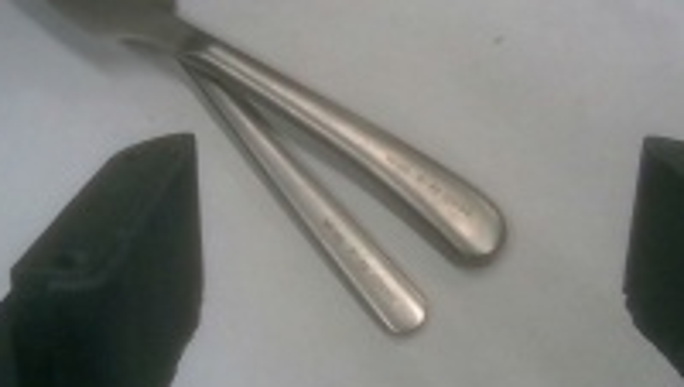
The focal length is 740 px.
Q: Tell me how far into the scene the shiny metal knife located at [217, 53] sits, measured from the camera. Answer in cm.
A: 23.0 cm.
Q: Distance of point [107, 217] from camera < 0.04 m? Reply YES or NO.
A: NO.
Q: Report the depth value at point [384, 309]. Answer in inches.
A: 7.8 in.
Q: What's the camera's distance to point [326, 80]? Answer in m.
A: 0.233 m.
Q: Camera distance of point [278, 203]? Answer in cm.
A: 21.7 cm.
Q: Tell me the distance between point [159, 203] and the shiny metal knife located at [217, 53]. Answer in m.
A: 0.153 m.
